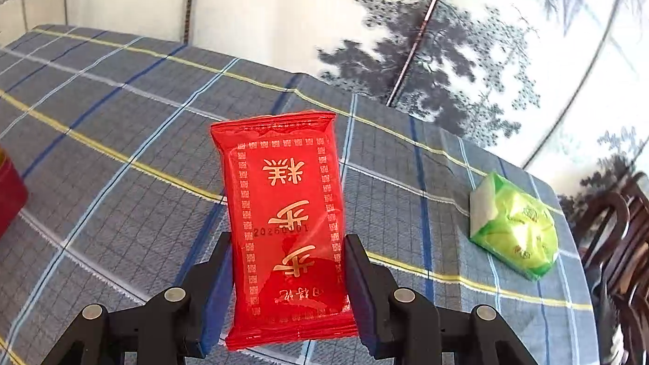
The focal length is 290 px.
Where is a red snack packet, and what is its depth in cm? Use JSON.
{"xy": [280, 162], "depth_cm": 12.5}
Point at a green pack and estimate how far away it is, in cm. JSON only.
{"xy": [513, 225], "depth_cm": 24.6}
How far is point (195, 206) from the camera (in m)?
0.241
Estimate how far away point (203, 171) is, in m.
0.272
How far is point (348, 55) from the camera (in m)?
0.551
